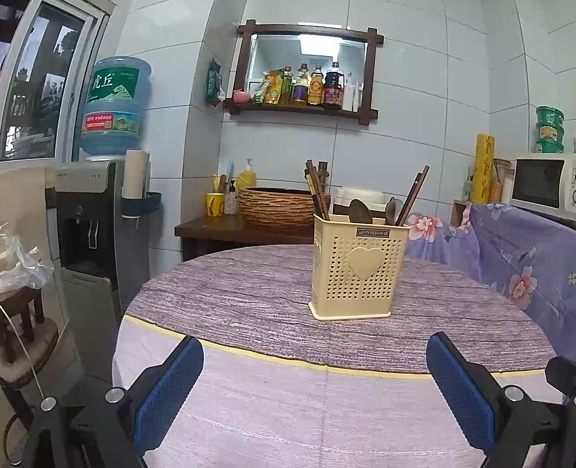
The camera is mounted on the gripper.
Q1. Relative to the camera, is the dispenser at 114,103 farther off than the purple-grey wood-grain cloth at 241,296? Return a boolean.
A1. True

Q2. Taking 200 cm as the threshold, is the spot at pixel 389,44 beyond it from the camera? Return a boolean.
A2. False

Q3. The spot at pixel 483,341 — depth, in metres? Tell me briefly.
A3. The estimated depth of the spot at pixel 483,341 from the camera is 0.340 m.

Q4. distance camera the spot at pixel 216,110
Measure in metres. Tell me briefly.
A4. The distance between the lens and the spot at pixel 216,110 is 1.250 m.

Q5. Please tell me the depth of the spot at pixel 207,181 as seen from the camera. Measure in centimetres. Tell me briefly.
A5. The spot at pixel 207,181 is at a depth of 130.8 cm.

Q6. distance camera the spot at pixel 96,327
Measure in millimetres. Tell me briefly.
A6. The z-distance from the camera to the spot at pixel 96,327 is 891 mm.

